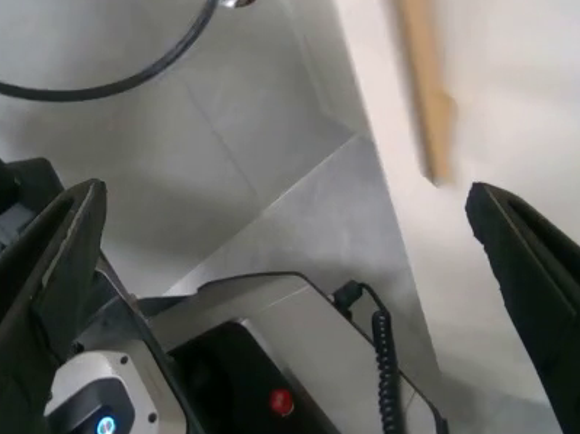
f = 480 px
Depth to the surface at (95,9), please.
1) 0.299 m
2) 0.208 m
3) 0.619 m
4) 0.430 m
3

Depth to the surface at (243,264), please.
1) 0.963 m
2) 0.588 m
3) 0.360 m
1

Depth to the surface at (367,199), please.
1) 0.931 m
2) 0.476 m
1

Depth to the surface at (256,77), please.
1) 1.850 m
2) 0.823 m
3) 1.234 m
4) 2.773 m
2

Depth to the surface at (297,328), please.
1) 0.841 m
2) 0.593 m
2

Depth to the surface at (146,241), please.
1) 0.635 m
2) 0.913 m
2

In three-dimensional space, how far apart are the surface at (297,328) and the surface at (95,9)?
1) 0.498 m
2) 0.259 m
1

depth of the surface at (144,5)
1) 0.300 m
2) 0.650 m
2

